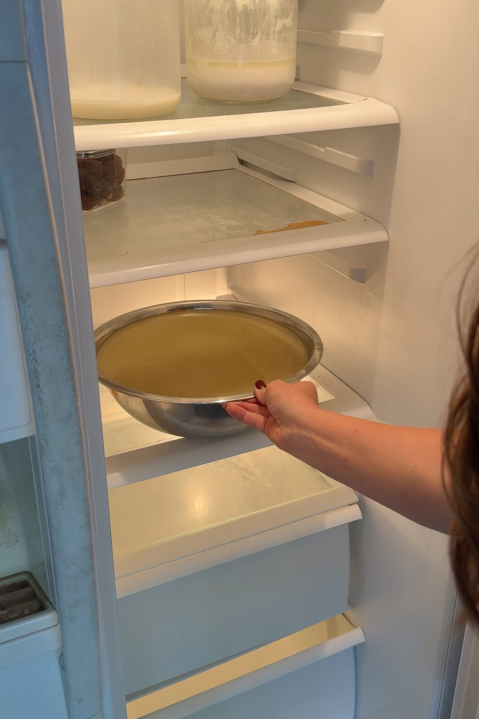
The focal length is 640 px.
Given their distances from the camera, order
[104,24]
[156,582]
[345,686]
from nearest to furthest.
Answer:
[104,24] → [156,582] → [345,686]

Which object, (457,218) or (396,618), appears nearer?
(457,218)

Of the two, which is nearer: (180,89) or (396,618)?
(180,89)

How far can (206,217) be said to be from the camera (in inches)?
42.6

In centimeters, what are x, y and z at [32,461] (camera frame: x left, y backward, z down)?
(19, -59, 9)

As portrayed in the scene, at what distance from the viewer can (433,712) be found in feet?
3.63

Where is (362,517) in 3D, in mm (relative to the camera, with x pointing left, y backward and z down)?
(-236, -1233, 304)

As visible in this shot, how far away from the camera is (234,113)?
0.90 meters

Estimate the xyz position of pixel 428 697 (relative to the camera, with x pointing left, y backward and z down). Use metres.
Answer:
(-0.33, -1.11, 0.58)

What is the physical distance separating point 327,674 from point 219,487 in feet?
1.47

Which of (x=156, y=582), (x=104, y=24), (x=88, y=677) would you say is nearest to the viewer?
(x=88, y=677)

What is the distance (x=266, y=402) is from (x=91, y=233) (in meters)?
0.39

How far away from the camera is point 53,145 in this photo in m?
0.51

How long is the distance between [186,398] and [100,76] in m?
0.44

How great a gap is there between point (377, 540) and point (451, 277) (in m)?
0.55

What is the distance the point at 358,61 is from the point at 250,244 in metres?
0.35

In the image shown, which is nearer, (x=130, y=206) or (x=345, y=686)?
(x=130, y=206)

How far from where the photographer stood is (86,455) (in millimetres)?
590

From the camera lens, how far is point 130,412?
92 cm

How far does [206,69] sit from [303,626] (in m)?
1.01

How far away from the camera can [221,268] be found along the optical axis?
5.07ft

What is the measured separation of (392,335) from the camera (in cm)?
106

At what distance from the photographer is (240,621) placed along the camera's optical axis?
117 centimetres
